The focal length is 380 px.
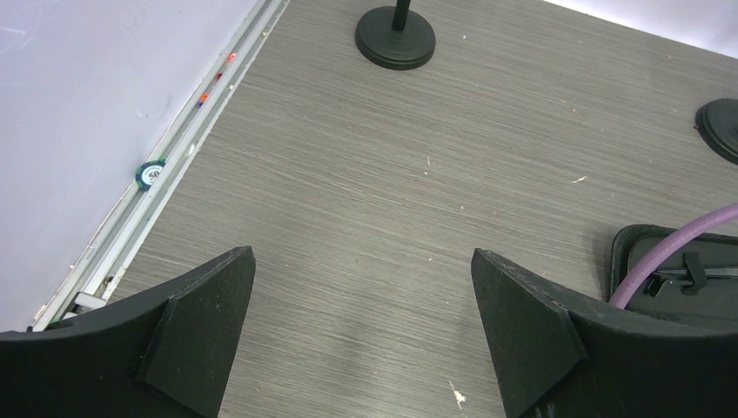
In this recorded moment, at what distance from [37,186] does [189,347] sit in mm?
322

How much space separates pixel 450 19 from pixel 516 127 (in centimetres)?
20.1

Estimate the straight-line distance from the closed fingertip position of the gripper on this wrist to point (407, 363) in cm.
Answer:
22.4

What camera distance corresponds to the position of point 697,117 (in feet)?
1.693

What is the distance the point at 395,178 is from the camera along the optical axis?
1.364ft

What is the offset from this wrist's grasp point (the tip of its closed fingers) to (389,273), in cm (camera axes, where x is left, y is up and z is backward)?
(-2.3, -4.4, -22.0)

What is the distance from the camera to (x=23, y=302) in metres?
0.335

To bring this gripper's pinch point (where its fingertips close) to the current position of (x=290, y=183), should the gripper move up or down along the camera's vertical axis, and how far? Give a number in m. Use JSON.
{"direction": "up", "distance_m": 0.046}

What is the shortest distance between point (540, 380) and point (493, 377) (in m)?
0.281

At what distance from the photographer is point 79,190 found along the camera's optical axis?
357 mm

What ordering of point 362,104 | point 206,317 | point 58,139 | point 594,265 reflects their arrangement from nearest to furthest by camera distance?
1. point 206,317
2. point 58,139
3. point 594,265
4. point 362,104

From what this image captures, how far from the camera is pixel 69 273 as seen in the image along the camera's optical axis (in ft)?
1.240

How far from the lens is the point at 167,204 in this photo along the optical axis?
1.224 ft

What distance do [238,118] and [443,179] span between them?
24.3 cm

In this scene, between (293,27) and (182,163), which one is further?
(293,27)

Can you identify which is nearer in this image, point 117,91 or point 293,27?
point 117,91

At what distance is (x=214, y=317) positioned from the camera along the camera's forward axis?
0.111 m

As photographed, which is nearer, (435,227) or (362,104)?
(435,227)

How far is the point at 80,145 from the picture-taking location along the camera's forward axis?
342mm

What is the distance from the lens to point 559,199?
0.431 m

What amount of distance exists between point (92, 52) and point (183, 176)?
0.425 feet

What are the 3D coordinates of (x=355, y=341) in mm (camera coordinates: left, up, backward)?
(12, -119, -338)

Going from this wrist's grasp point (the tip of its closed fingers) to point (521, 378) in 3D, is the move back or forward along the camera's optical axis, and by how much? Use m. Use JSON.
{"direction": "back", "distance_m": 0.047}

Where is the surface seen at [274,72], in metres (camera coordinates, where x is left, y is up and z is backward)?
(0.117, 0.169, -0.462)

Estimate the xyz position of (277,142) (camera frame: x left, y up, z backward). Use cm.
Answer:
(10.2, 7.5, -41.8)

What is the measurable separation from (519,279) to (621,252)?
0.345m

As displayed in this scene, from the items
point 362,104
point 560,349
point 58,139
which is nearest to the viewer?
point 560,349
